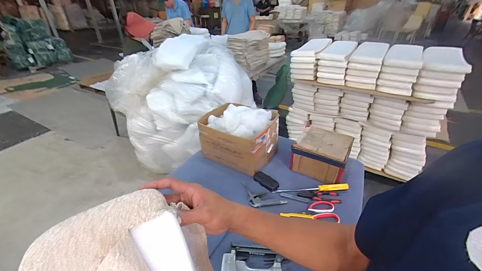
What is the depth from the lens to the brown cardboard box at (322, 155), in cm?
97.9
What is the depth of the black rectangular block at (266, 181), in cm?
92.4
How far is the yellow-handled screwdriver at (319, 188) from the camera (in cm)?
86.3
